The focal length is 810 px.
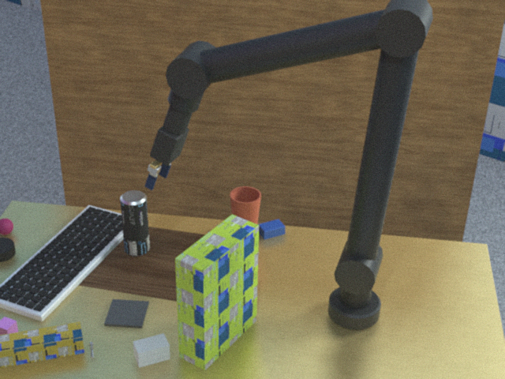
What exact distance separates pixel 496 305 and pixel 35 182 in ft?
8.53

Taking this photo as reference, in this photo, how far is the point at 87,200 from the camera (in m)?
2.25

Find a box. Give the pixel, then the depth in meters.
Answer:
[217, 290], 1.361 meters

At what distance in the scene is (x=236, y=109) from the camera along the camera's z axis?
203.9cm

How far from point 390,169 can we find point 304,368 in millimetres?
381

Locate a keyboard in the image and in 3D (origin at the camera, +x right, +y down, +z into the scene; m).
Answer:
(61, 264), at (-0.384, 0.150, 1.638)

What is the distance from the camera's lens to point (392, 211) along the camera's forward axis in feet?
7.00

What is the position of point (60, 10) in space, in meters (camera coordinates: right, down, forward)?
(-0.464, -0.432, 1.963)

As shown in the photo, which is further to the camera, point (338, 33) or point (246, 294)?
point (246, 294)

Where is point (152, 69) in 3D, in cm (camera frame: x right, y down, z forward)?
(-24.7, -29.8, 201.2)

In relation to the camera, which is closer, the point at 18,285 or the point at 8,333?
the point at 8,333

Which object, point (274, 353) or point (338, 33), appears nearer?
point (338, 33)

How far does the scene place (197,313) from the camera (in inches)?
53.45

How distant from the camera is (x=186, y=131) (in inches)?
58.22

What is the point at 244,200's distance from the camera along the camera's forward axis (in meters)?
1.74

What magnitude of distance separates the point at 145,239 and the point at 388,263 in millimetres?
506

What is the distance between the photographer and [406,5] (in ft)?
3.94

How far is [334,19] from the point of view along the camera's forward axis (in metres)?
1.88

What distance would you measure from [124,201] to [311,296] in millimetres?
416
